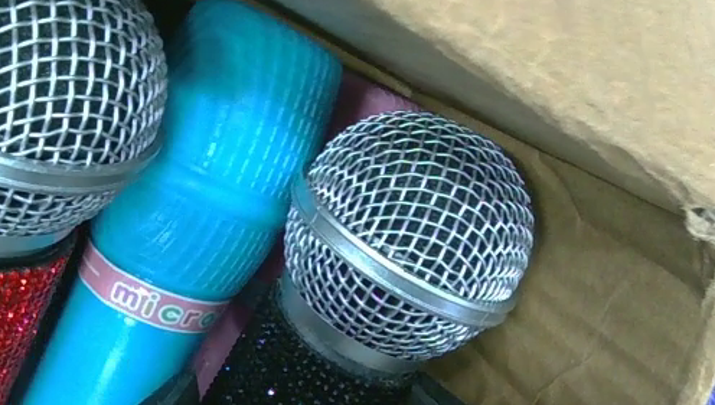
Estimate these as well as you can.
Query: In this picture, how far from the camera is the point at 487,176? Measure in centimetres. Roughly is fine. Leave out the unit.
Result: 11
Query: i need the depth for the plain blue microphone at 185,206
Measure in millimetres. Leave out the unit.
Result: 116
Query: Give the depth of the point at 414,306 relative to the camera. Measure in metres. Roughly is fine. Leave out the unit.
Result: 0.11
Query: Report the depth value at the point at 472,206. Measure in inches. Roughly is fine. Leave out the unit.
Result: 4
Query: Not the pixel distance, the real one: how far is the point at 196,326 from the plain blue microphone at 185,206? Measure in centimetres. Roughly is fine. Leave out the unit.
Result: 3
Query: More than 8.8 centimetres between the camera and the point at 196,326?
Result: Yes
